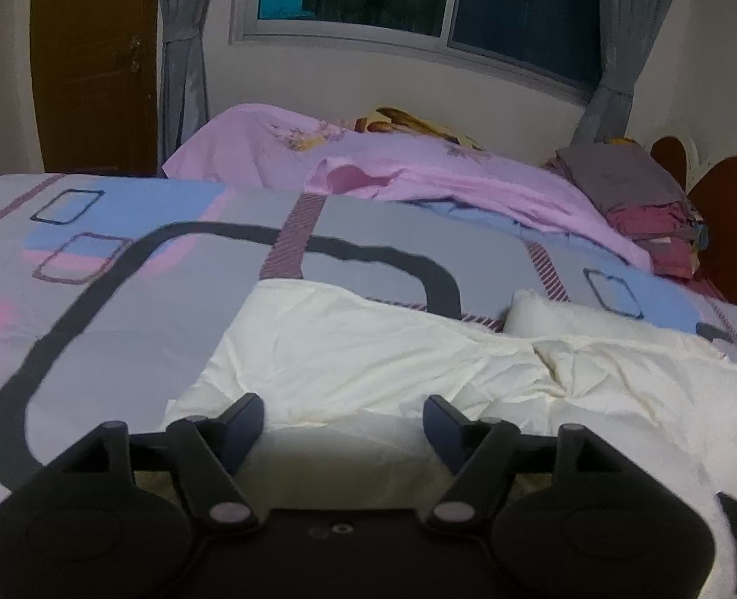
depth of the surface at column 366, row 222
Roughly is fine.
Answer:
34 centimetres
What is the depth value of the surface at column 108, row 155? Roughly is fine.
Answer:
146 centimetres
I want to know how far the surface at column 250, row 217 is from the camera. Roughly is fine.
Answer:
31 centimetres
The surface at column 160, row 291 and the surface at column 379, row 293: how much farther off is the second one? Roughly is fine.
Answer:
4 centimetres
